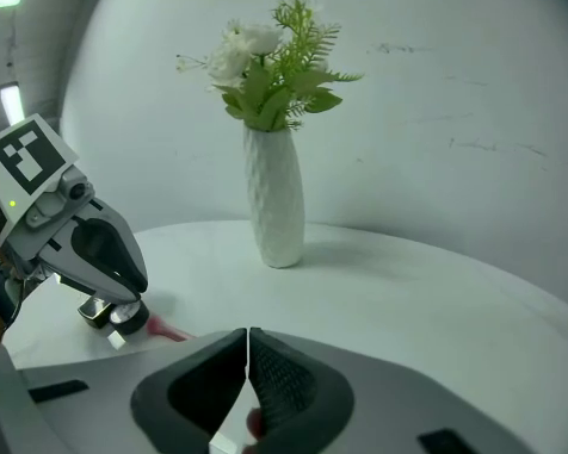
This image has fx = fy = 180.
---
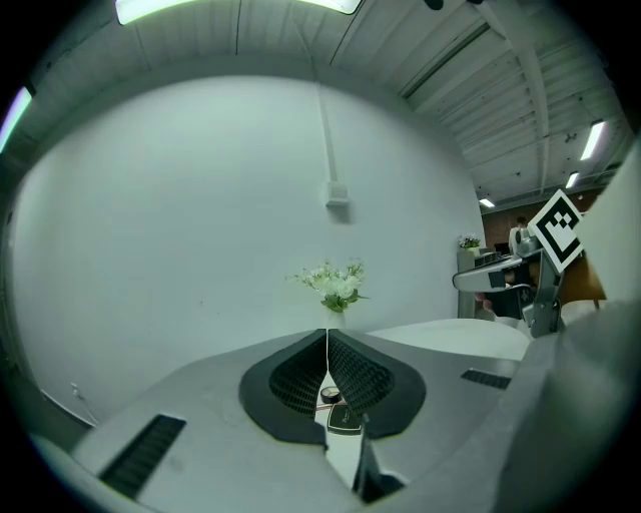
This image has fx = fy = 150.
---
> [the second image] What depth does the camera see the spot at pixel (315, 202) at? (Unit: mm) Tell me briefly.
Roughly 572mm.
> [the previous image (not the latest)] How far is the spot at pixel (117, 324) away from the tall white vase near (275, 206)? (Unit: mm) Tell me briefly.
Best guess: 230mm.
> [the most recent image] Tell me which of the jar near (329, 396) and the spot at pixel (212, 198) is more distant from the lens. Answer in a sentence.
The more distant is the spot at pixel (212, 198).
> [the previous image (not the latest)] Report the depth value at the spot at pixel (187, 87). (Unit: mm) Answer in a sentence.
Its depth is about 374mm.
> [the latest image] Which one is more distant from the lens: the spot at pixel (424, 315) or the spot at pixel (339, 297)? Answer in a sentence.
The spot at pixel (424, 315) is the farther one.
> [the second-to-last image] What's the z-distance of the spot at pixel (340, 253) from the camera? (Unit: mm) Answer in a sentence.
I'd estimate 273mm.
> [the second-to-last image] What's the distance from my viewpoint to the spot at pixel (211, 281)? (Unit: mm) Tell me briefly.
230mm from the camera.
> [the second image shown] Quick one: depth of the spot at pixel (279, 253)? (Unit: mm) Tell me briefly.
Depth: 517mm.
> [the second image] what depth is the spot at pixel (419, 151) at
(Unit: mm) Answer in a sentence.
The spot at pixel (419, 151) sits about 847mm away.
